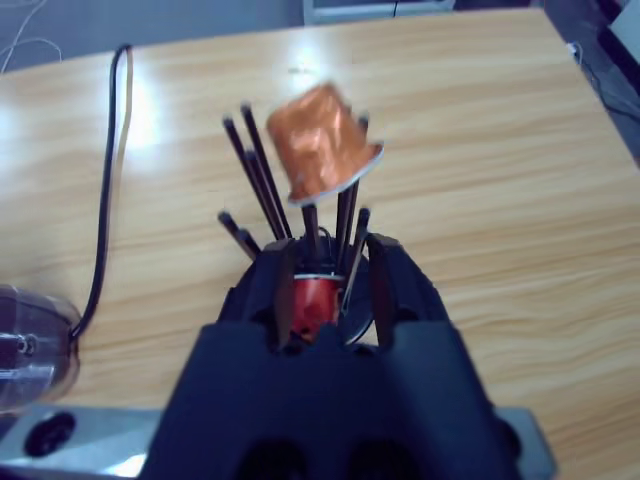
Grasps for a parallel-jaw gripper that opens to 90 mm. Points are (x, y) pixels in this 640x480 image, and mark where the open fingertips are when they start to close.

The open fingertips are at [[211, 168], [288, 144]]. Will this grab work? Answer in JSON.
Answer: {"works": true}

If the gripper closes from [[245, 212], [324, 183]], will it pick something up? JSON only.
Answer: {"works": false, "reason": "blocked"}

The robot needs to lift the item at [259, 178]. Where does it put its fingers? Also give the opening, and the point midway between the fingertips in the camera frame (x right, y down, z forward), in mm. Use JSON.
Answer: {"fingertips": [[219, 227], [299, 139]], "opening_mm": 69, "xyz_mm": [-37, -41, 165]}

